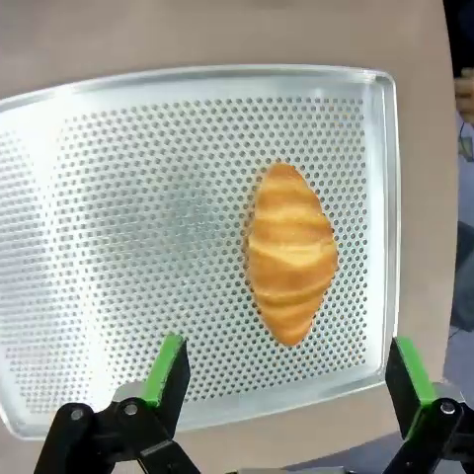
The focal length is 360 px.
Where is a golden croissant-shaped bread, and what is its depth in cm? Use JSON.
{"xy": [291, 247], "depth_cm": 24.8}
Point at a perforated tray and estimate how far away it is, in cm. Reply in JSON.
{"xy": [114, 185], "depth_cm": 24.7}
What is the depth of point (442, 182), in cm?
33.3
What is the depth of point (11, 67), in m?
0.201
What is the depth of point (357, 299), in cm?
32.9
